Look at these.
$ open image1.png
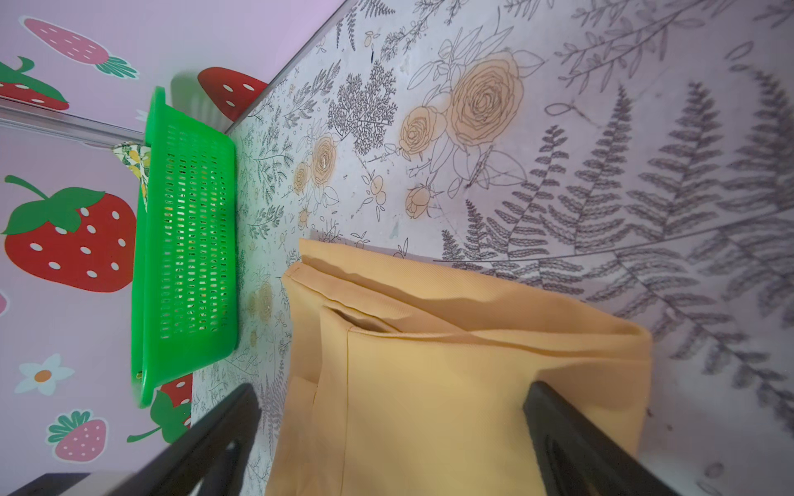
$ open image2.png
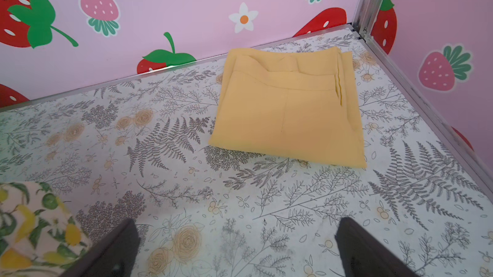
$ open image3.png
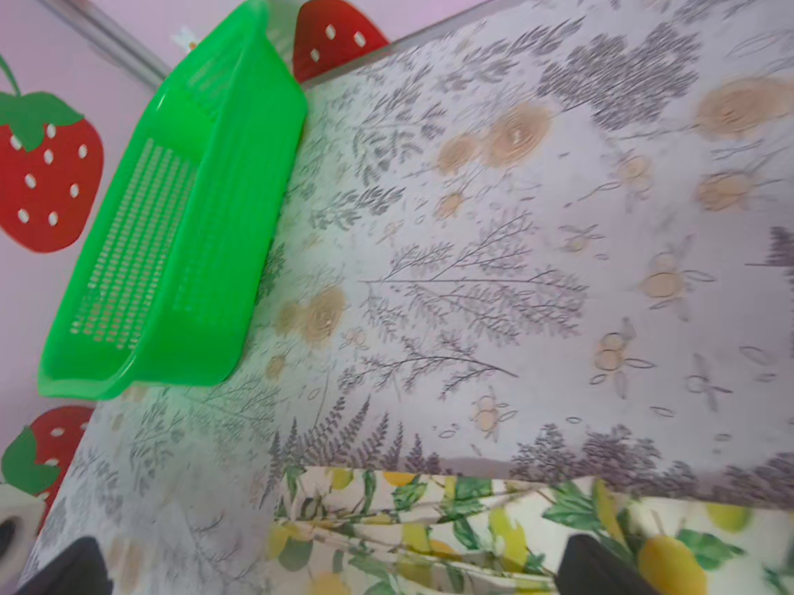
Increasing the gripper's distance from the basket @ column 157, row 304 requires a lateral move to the right.
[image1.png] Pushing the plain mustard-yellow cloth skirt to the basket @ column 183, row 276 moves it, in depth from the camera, farther
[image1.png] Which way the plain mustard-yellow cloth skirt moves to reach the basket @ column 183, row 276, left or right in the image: left.
